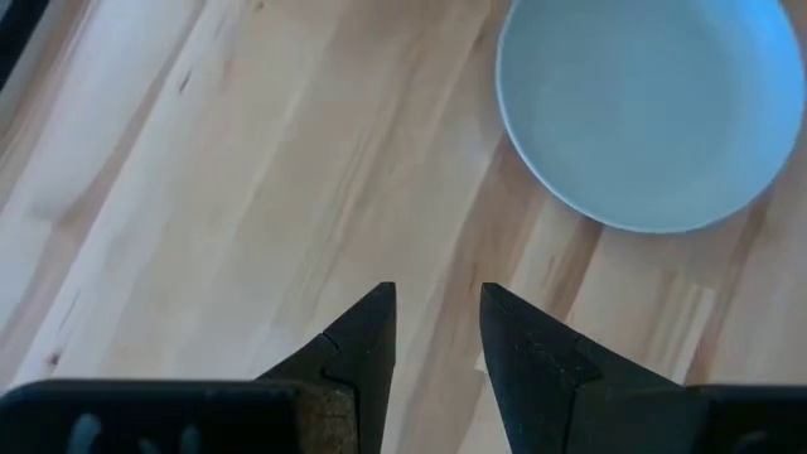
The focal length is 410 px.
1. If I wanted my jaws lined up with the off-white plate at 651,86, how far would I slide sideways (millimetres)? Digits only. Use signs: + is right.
+159
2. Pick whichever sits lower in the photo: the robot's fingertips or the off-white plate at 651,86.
the robot's fingertips
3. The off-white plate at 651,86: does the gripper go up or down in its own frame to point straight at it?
up
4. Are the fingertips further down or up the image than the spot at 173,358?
up
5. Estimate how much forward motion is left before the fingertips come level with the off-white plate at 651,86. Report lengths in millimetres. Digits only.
202
